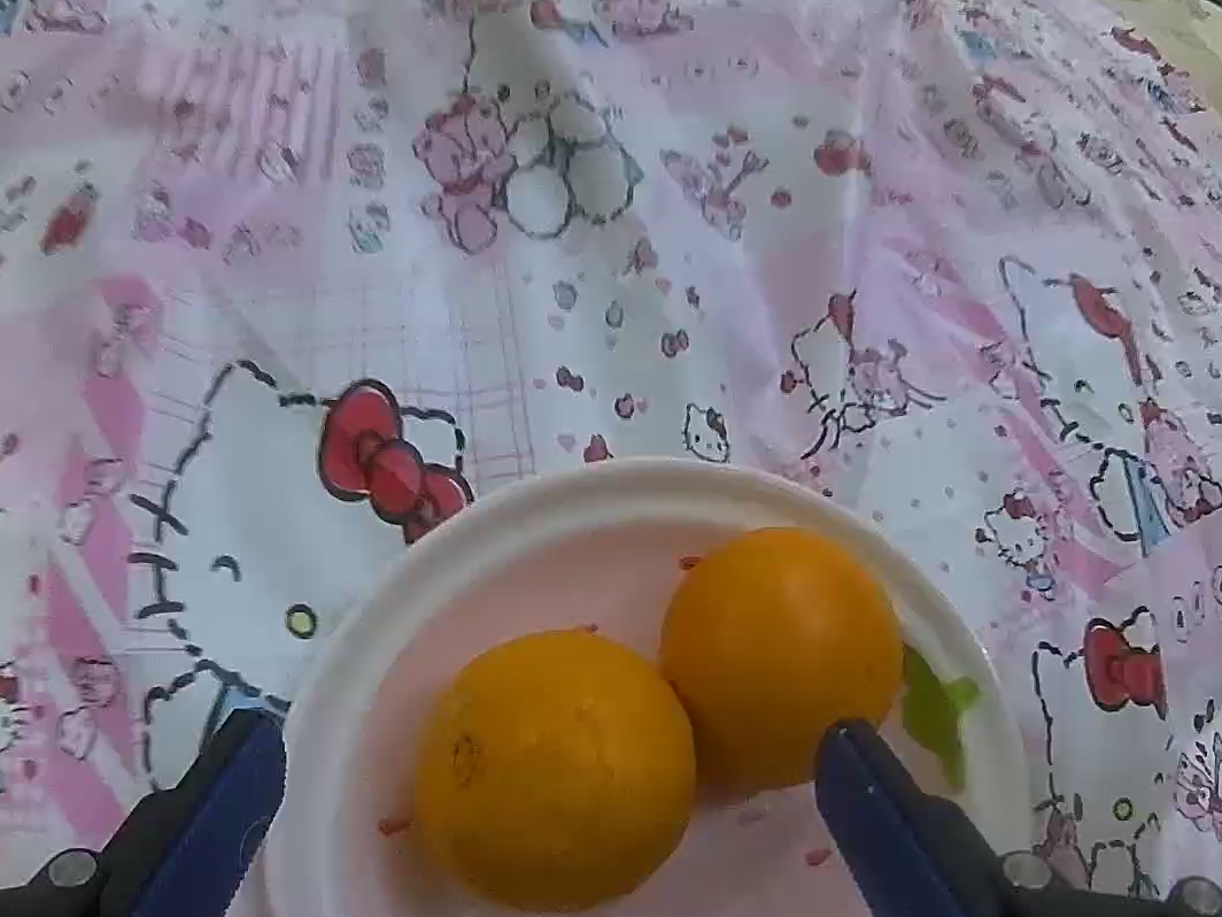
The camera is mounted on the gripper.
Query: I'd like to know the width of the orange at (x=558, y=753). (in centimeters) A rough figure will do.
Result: 6 cm
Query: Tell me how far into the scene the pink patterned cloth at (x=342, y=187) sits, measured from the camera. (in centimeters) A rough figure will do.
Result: 23 cm
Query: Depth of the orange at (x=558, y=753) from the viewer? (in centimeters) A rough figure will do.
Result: 13 cm
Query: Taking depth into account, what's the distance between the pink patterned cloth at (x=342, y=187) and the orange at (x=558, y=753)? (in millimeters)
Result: 213 mm
